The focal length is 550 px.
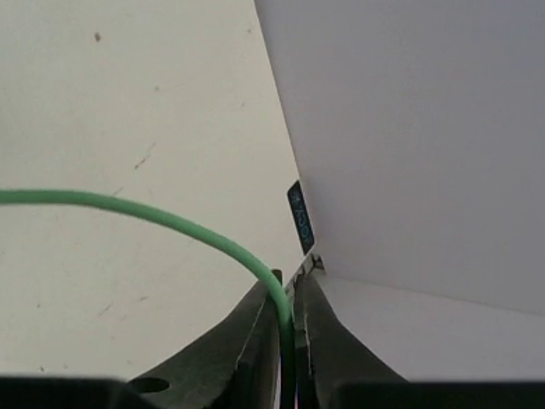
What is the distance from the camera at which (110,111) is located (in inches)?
18.49

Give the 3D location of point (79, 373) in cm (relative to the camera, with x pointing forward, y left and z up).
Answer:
(46.7, 16.3, -14.3)

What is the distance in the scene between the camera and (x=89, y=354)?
474 mm

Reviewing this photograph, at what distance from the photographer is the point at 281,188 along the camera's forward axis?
0.697m

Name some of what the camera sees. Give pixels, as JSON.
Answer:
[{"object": "thin green cable", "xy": [75, 198]}]

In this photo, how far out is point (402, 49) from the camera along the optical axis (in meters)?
0.559

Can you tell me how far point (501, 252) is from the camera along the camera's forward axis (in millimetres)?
643

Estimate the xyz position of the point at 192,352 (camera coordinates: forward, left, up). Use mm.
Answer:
(89, 13, -24)

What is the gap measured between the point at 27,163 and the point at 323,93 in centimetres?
34.7

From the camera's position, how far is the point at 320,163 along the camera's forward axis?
708mm

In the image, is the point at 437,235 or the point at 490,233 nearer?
the point at 490,233

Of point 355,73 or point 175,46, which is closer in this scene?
point 175,46

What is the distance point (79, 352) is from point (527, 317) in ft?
1.737

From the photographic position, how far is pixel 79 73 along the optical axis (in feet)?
1.447

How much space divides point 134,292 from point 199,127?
176 mm

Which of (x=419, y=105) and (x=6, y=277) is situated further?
(x=419, y=105)

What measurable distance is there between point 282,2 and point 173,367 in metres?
0.574

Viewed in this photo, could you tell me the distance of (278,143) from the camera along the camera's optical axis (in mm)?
684
